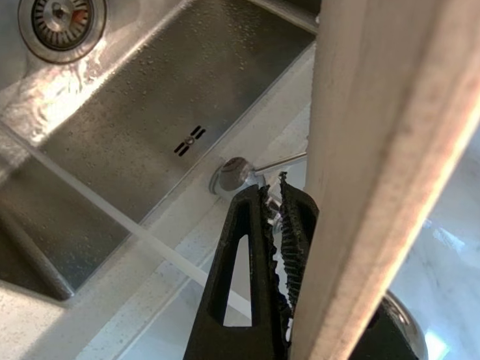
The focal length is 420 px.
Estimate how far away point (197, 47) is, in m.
0.606
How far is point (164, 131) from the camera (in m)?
0.568
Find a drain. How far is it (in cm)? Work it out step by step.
Position in the image: (62, 3)
Opposite edges: (19, 20), (105, 20)
Apparent size = 105 - 19 = 86 px
Physical size ~ 10.9 cm
Distance from the camera = focal length * physical size / apparent size = 420 * 10.9 / 86 = 53.2 cm
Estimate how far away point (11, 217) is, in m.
0.552
